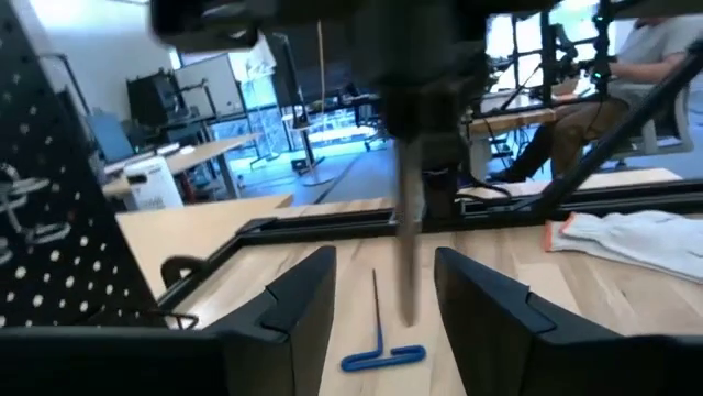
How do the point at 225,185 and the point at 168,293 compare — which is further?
the point at 225,185

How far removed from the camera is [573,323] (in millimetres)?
61

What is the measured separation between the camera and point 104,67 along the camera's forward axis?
3.685m

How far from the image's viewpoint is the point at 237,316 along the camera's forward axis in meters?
0.064

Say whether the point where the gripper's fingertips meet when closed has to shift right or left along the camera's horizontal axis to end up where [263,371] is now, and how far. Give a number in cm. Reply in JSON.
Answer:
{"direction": "left", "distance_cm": 2.2}

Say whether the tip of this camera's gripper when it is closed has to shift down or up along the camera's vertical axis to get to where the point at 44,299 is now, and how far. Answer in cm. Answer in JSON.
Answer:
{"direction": "down", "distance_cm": 5.9}

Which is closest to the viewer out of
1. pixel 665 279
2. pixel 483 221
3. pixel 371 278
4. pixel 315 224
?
pixel 665 279

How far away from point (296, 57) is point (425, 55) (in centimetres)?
357.1

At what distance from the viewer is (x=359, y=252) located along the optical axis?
53.8cm

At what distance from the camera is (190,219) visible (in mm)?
907

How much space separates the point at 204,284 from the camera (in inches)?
21.27

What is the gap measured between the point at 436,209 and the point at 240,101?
3.671m

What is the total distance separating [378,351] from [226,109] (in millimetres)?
3928

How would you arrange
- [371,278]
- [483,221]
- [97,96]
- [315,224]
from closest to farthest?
[371,278]
[483,221]
[315,224]
[97,96]

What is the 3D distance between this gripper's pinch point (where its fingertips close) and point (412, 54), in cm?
7.2

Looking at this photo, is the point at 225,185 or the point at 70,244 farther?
the point at 225,185

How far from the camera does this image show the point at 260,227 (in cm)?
66.7

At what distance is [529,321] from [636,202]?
53.0 centimetres

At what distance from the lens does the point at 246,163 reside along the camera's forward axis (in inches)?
159.43

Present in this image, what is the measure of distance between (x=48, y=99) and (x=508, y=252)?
506 millimetres

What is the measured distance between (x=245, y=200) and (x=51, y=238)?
68.9 cm

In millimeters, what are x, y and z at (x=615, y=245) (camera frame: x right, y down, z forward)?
(296, 50, 400)

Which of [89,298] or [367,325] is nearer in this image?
[89,298]

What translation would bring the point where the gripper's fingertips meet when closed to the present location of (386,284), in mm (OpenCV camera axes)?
(28, 84, 334)

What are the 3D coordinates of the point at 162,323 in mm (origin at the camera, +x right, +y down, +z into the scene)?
(-206, 131, 377)

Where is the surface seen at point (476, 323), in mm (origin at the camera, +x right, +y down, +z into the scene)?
(26, 27, 77)

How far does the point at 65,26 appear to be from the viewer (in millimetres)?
3377
